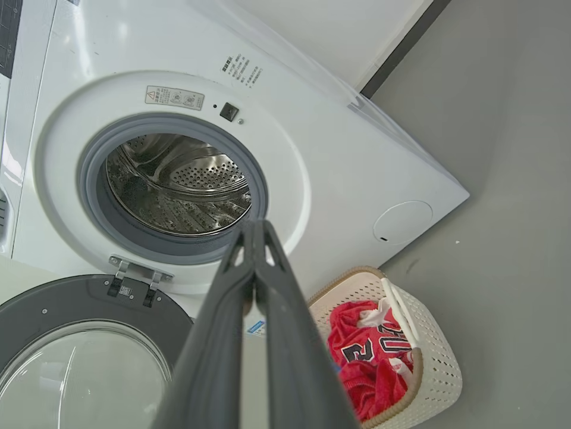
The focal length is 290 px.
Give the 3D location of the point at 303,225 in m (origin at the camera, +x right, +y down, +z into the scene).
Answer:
(0.032, 0.020, 0.571)

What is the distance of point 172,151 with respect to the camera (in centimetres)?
84.3

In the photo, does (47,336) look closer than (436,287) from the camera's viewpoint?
Yes

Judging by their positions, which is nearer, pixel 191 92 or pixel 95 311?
pixel 191 92

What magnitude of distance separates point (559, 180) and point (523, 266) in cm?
14.5

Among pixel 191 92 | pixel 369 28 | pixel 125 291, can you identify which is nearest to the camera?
pixel 191 92

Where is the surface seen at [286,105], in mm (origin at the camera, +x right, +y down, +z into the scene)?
(1, -153, 416)

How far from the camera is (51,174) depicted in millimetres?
447

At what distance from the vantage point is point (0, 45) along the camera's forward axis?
0.321 meters

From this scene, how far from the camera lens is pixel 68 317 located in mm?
486

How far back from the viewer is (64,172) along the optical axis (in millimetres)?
449

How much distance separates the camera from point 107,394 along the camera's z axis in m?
0.474

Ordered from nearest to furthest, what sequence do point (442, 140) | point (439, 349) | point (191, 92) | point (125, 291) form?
point (191, 92), point (439, 349), point (125, 291), point (442, 140)

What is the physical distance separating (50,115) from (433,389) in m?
0.660

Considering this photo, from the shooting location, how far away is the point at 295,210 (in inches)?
22.03

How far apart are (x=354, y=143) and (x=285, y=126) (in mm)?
114

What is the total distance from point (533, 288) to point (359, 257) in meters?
0.275

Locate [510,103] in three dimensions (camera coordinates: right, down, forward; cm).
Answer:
(43.6, -21.5, 61.4)

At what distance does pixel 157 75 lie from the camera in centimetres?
37.8

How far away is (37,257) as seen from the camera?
54.1 cm

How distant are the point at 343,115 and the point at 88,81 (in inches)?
13.91

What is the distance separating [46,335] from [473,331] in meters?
0.716

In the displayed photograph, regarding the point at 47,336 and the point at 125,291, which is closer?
the point at 47,336
